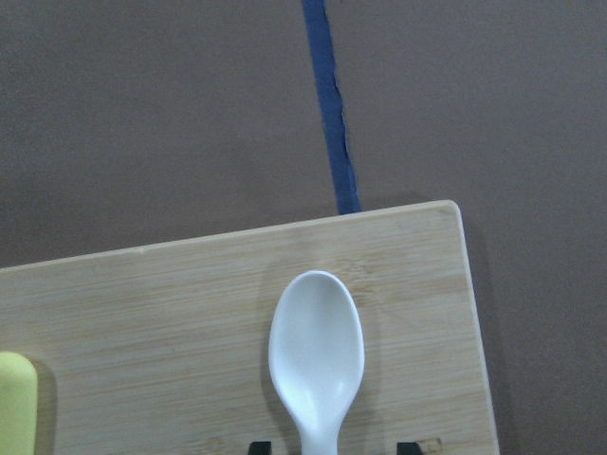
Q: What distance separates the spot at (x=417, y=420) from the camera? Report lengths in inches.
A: around 6.3 in
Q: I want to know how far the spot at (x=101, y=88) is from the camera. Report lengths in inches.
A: around 7.2 in
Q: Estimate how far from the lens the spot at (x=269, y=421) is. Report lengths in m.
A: around 0.159 m
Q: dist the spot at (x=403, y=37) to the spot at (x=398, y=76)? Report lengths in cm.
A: around 1.7 cm
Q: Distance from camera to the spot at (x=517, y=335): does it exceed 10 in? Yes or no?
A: no
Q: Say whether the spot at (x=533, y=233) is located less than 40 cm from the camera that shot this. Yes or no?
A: yes
